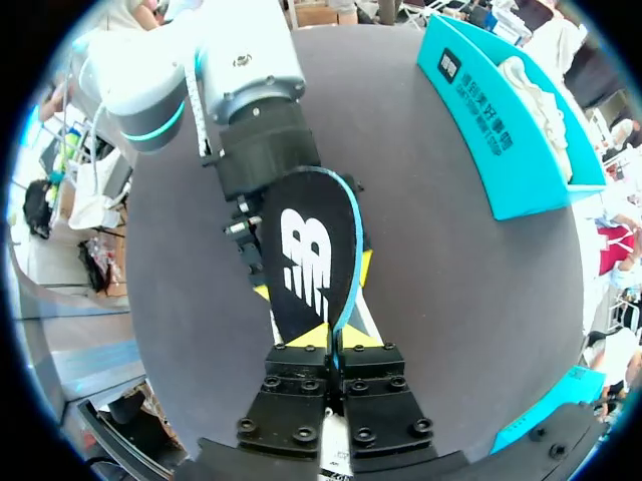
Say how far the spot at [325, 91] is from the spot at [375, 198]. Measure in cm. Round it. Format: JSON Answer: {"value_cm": 21}
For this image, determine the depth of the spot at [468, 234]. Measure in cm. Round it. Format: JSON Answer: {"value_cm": 25}
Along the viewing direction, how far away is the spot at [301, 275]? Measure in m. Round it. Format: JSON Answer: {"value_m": 0.12}
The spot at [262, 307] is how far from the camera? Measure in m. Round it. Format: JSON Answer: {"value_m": 0.24}
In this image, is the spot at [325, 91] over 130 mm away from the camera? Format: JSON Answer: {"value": true}
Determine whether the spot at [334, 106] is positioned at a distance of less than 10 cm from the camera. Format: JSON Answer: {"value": false}
